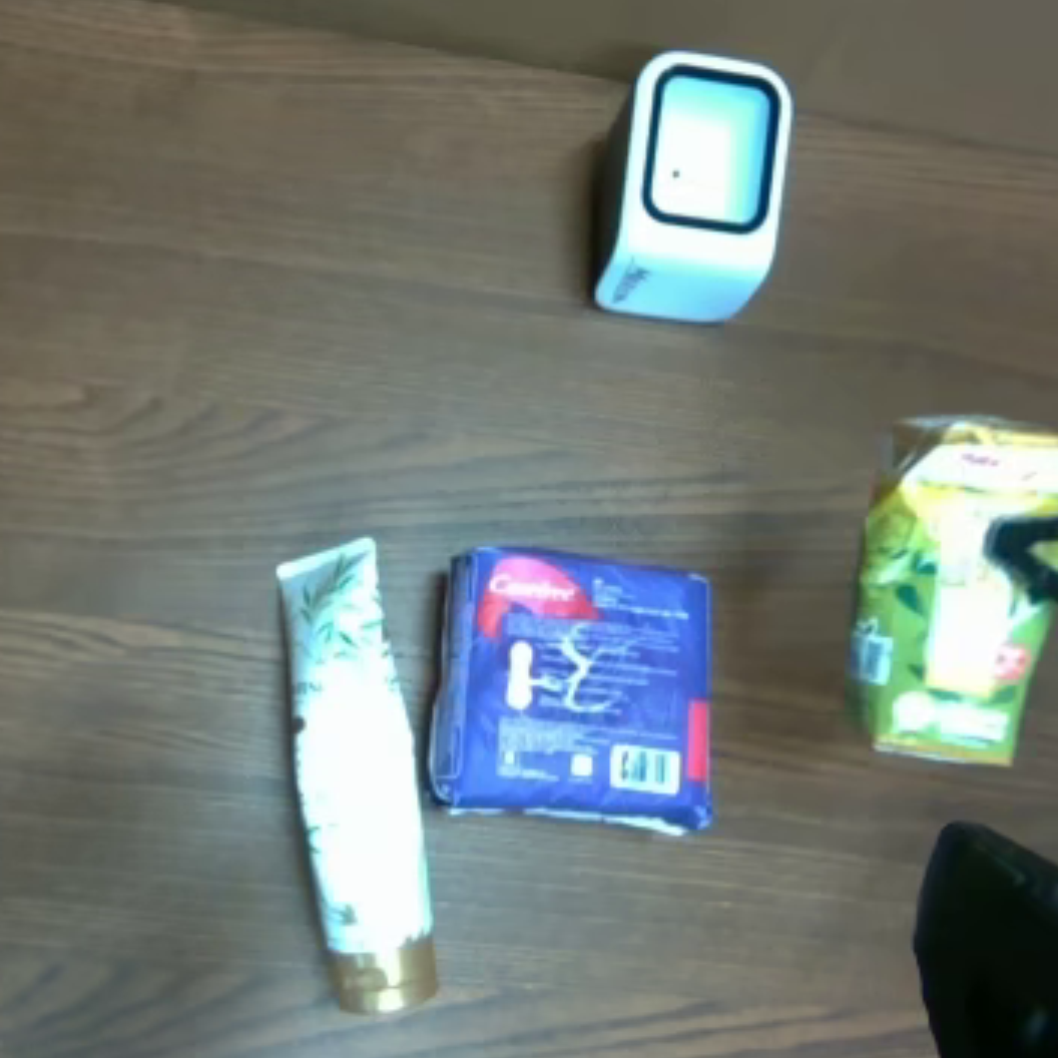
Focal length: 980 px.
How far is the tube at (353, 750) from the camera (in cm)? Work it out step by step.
Actual size ≈ 20.9 cm
Opposite edges: (332, 551), (381, 1012)
Size in pixels = √((381 − 332)² + (1012 − 551)²) = 464 px
Distance from the camera = focal length × actual size / size in pixels = 980 × 20.9 / 464 = 44.1 cm
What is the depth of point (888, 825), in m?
0.527
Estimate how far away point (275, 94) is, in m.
0.579
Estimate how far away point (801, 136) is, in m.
0.632
